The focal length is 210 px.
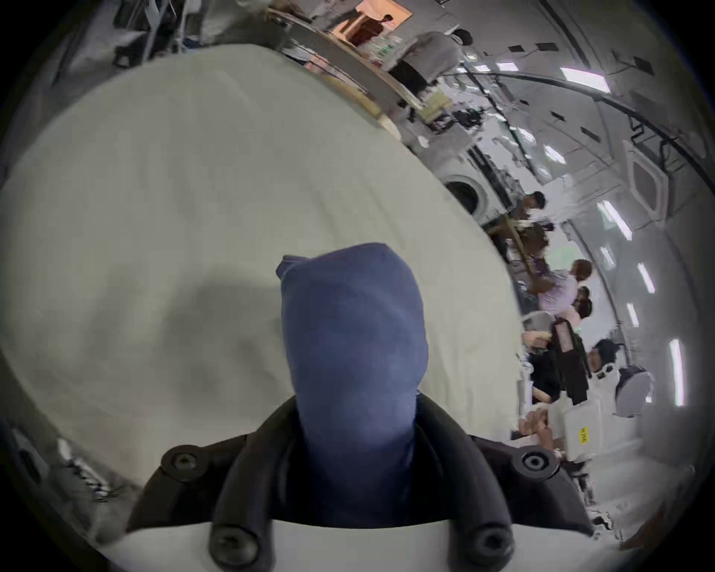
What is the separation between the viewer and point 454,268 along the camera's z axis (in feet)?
1.721

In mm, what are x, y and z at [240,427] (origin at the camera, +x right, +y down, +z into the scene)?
(-103, 124, 141)

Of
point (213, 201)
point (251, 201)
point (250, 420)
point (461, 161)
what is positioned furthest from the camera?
point (461, 161)

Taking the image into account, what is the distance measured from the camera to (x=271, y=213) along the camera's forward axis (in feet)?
0.741

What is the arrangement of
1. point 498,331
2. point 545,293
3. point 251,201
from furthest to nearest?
point 545,293
point 498,331
point 251,201

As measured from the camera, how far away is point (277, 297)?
203 mm

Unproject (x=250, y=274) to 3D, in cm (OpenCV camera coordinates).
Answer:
(-10.5, -1.2, 19.1)

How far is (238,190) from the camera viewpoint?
0.668 feet

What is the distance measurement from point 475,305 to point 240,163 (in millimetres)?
620

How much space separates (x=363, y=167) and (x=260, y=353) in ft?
1.338

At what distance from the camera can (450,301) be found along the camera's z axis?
17.42 inches

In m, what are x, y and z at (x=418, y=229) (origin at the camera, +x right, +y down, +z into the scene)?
(0.139, -0.132, 0.463)

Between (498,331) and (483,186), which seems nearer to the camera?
(498,331)

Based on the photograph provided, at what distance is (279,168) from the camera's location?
0.830 ft

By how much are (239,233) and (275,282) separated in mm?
65

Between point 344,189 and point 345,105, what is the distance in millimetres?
484

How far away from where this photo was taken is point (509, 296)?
1001 mm

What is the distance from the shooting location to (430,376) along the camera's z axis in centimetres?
31.5

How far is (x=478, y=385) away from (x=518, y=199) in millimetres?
1724

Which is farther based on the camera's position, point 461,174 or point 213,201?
point 461,174

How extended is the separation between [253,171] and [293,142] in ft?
0.383

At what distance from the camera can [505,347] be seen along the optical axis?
0.651 m

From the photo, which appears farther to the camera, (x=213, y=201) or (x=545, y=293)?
(x=545, y=293)
